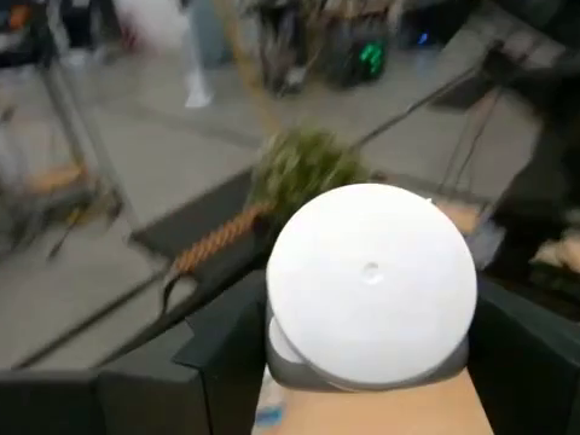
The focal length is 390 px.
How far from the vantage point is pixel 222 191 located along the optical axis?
2.651 meters

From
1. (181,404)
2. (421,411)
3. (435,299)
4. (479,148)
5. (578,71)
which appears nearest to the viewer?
(181,404)

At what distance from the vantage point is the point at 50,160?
2.773 meters

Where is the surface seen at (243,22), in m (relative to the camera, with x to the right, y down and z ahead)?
(-0.509, -2.171, 4.409)

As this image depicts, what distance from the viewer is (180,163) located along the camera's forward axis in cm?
306.8

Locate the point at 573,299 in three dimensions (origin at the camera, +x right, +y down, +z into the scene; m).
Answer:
(0.393, 0.113, 0.505)

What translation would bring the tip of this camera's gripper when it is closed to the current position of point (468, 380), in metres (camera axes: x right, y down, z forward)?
(0.117, 0.105, 0.179)

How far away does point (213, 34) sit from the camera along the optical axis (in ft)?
14.815

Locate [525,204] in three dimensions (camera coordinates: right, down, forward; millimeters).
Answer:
(317, -17, 501)

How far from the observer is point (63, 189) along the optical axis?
257.0cm

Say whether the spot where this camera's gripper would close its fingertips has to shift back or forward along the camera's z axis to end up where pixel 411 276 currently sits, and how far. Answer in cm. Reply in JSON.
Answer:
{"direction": "back", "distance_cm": 3.0}

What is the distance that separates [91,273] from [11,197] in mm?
886

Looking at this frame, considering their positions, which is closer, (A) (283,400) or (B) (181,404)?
(B) (181,404)

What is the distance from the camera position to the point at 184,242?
7.162 ft

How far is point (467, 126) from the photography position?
10.897ft

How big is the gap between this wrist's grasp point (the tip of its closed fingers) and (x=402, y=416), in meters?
0.212

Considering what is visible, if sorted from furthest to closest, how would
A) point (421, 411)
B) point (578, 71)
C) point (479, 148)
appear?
point (479, 148)
point (421, 411)
point (578, 71)

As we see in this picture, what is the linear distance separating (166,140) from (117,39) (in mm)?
2111

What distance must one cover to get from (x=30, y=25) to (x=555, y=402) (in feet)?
9.848

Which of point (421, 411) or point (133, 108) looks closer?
point (421, 411)

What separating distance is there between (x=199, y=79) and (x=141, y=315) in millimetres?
3097

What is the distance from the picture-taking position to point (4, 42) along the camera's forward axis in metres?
2.319

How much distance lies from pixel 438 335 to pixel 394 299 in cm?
1.1

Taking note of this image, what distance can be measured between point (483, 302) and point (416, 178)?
266.9 cm

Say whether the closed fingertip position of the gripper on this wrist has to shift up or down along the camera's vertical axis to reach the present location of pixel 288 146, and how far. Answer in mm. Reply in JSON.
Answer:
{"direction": "up", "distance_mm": 121}

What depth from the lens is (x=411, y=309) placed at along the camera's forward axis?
76 millimetres

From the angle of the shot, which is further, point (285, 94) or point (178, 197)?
point (285, 94)
